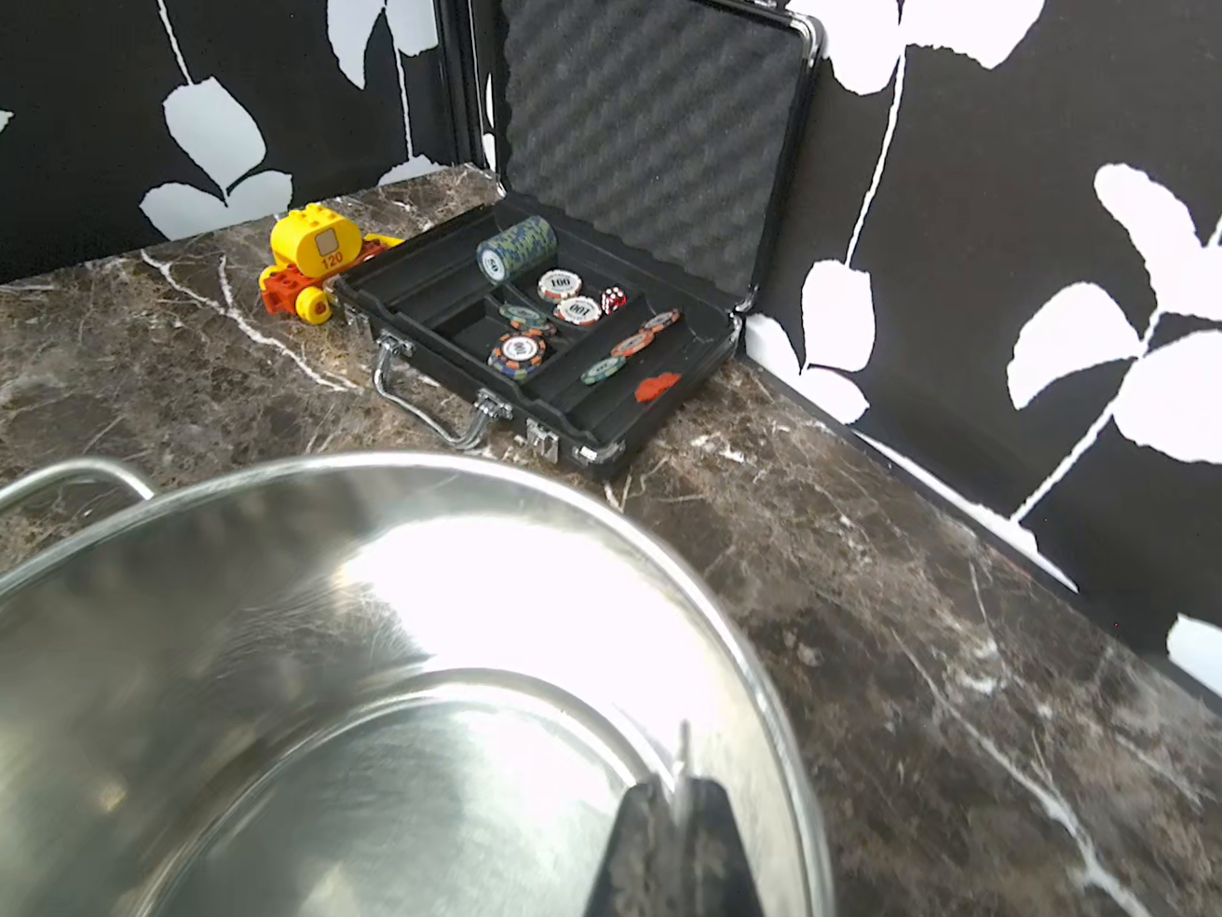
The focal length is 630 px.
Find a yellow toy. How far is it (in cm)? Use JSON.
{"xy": [316, 239], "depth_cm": 51.5}
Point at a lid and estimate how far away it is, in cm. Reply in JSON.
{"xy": [651, 76], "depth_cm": 49.6}
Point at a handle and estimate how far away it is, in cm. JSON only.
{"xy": [390, 349], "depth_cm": 48.2}
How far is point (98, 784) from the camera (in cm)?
23.1
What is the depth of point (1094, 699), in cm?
38.5
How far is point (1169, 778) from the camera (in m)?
0.36
